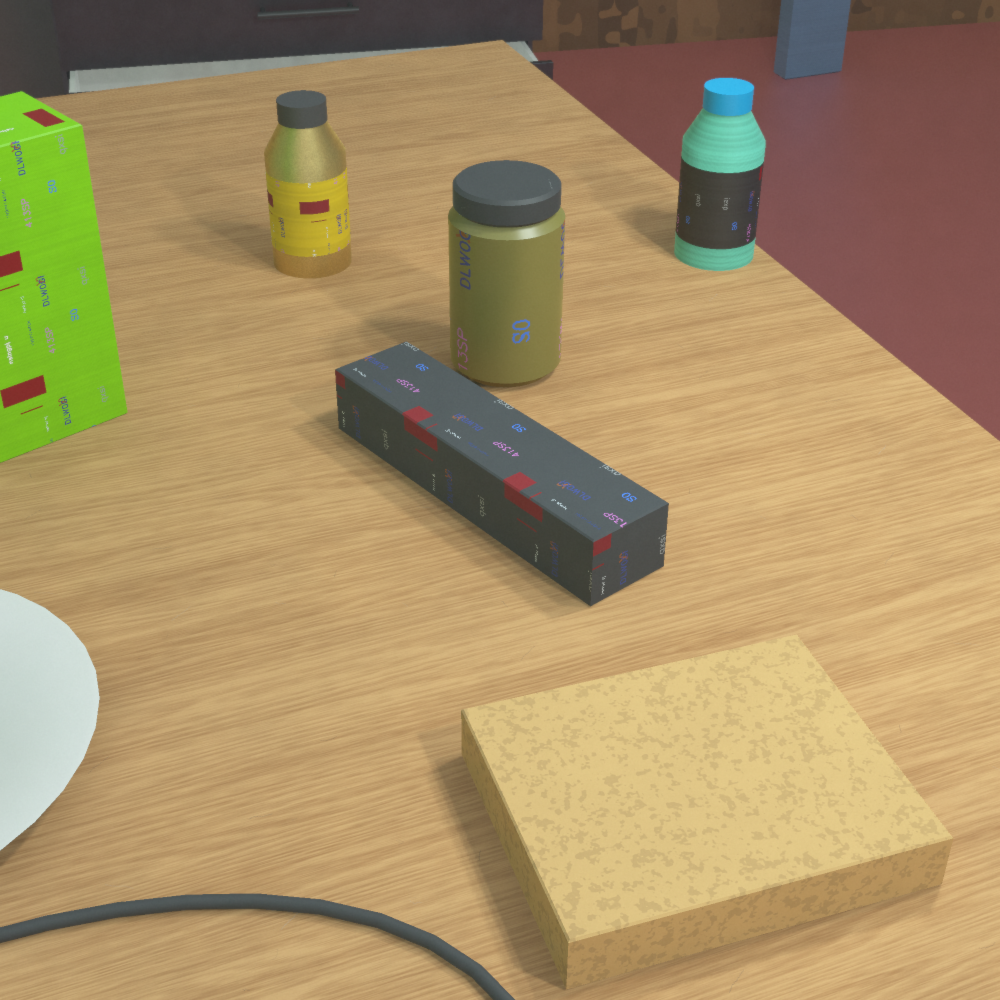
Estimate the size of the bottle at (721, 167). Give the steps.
Physical span ≈ 11.8 cm
Edge pixels: (711, 270), (730, 78)
Span in the image = sqrt((730 - 711)^2 + (270 - 78)^2) = 193 px
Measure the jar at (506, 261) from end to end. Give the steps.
Physical span ≈ 12.2 cm
Edge pixels: (506, 160), (506, 386)
Span in the image = 386 - 160 = 226 px
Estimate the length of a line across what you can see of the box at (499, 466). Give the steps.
Physical span ≈ 5.8 cm
Edge pixels: (464, 516), (532, 420)
Span in the image = sqrt((532 - 464)^2 + (516 - 420)^2) = 118 px
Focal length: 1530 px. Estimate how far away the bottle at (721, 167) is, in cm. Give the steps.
Depth = focal length * physical span / span in the image = 1530 * 11.8 / 193 = 93.5 cm
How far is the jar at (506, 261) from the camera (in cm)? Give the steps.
Depth = focal length * physical span / span in the image = 1530 * 12.2 / 226 = 82.6 cm
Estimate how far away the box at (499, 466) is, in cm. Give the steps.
Depth = focal length * physical span / span in the image = 1530 * 5.8 / 118 = 75.2 cm
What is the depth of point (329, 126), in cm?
92.7
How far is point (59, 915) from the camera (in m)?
0.54
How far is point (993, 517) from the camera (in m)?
0.75
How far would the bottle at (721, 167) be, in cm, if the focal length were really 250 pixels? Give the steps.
Depth = focal length * physical span / span in the image = 250 * 11.8 / 193 = 15.3 cm
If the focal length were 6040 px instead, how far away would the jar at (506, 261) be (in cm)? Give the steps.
Depth = focal length * physical span / span in the image = 6040 * 12.2 / 226 = 326.1 cm
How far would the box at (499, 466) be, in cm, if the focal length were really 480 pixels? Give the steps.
Depth = focal length * physical span / span in the image = 480 * 5.8 / 118 = 23.6 cm
